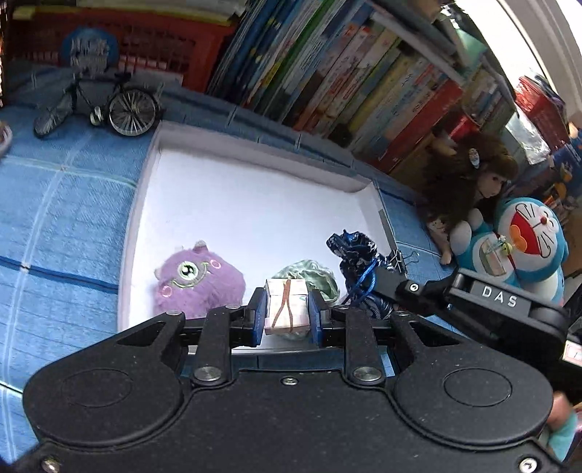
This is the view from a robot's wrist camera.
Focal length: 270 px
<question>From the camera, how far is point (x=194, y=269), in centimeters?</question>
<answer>Somewhere near 19 centimeters.</answer>
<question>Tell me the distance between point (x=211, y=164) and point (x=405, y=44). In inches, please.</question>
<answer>Straight line: 13 inches.</answer>
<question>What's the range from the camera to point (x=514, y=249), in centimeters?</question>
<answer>About 36 centimeters.</answer>
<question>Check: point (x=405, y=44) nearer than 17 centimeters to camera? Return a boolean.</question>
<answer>False</answer>
